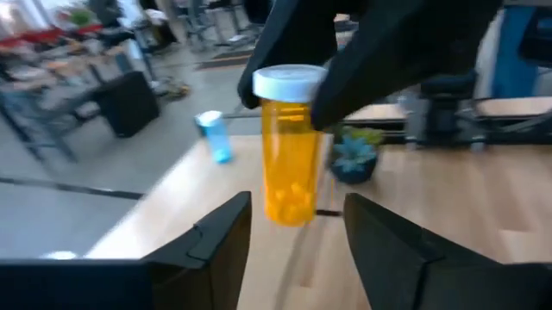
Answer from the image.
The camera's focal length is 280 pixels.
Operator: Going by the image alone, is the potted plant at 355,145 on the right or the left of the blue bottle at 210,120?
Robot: right
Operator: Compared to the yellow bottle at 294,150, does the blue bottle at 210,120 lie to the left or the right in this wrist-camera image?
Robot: left
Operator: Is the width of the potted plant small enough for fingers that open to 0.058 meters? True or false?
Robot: False
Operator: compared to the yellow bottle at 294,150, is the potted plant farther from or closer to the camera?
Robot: farther
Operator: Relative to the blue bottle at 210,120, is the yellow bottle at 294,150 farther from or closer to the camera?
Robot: closer
